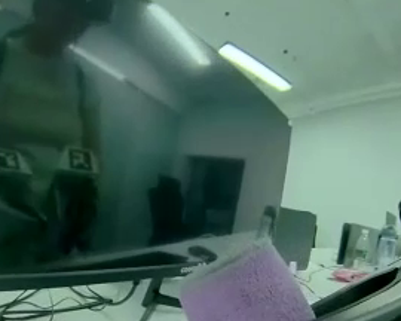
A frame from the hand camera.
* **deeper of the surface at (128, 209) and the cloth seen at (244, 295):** The surface at (128, 209)
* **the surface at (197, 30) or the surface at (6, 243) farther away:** The surface at (197, 30)
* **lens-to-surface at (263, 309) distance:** 10 cm
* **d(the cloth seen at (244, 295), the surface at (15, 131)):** 22 cm
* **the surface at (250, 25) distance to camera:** 296 cm
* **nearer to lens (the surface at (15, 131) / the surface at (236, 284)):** The surface at (236, 284)
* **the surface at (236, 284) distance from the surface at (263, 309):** 2 cm
